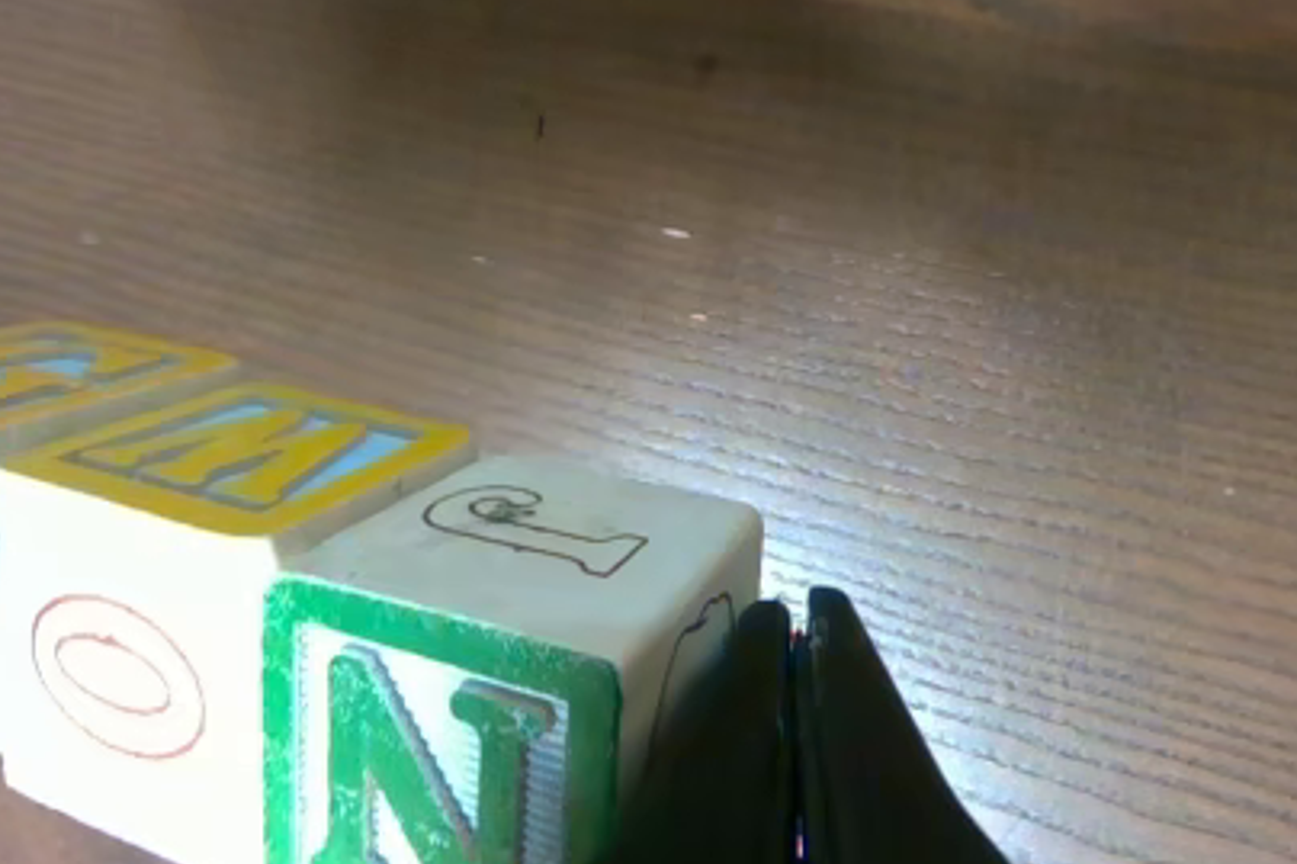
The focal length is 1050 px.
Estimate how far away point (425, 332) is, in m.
0.23
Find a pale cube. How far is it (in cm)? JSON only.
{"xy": [496, 634], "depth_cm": 6.9}
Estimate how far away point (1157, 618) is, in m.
0.19
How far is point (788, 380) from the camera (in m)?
0.21
